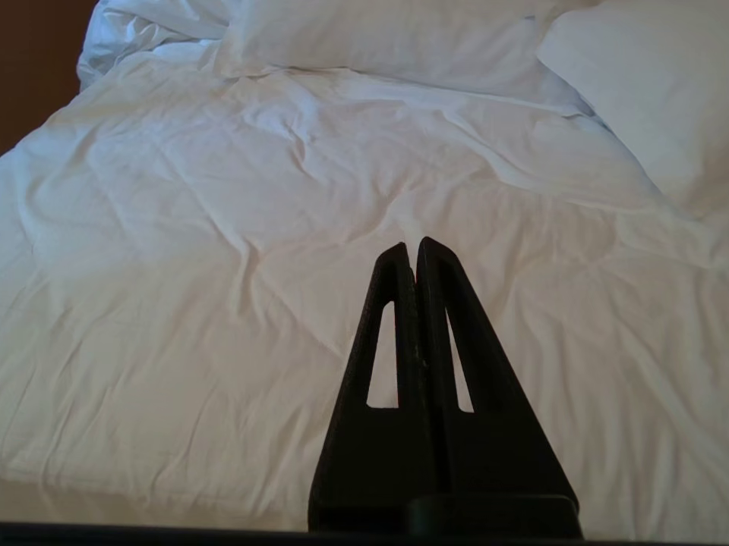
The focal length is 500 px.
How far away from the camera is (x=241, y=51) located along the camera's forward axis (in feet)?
3.382

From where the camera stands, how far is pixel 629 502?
0.398 metres

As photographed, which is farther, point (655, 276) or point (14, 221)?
point (14, 221)

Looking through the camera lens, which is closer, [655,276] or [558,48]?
[655,276]

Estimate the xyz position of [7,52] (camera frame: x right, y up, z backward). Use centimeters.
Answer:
(-125.6, 77.6, -174.3)

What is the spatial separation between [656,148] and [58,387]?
0.782 m

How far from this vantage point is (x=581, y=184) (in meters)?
0.706

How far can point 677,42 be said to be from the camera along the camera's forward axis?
0.703m

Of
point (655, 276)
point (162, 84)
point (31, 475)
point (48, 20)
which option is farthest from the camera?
point (48, 20)

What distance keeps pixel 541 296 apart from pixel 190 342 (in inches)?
15.07

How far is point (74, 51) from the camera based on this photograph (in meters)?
2.024

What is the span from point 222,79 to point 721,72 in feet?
2.802

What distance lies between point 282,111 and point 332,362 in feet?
1.874

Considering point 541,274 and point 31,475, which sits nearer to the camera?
point 31,475

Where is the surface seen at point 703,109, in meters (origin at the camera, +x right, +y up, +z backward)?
(0.447, 0.216, -0.645)

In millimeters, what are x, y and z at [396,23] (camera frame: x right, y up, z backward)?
(59, 463, -917)

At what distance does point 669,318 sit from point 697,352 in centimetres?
4.6

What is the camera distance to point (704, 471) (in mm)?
407

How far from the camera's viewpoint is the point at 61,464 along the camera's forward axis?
45.7 cm

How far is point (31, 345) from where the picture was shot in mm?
525

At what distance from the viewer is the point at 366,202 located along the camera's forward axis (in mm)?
692

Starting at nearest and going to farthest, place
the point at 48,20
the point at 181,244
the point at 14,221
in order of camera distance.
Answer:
the point at 181,244, the point at 14,221, the point at 48,20

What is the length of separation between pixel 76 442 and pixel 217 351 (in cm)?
15.1
